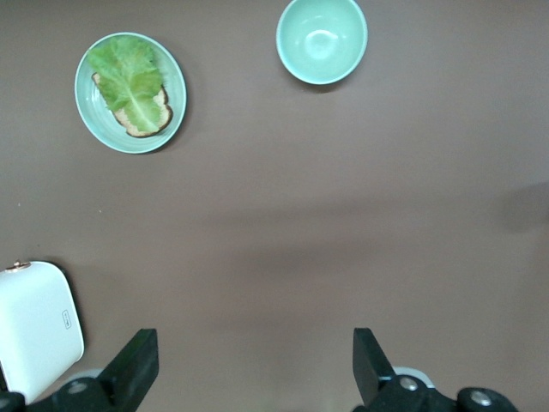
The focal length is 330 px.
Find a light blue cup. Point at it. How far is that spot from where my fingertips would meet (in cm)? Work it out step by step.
Where the fingertips would meet: at (256, 335), depth ≈ 16.4 cm
Light blue cup: at (321, 33), depth ≈ 53.3 cm
Ahead = object depth - fingertip depth = 53.3 - 16.4 = 36.9 cm
Right of the fingertips ≈ 8.1 cm
Down from the fingertips ≈ -34.6 cm
Straight-line distance = √(ahead² + right² + down²) = √(36.9² + 8.1² + (-34.6)²) = 51.2 cm
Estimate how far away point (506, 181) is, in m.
0.568
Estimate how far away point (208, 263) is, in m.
0.650
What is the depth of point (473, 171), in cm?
57.0
